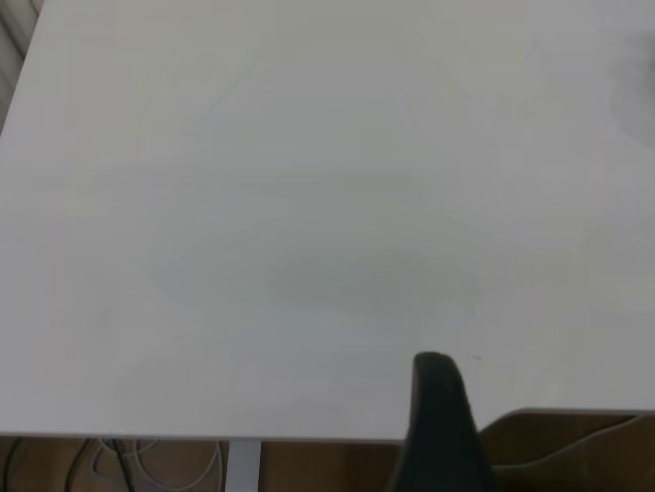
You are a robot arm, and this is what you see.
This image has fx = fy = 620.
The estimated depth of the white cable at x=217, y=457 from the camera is one hundred thirty-one centimetres.
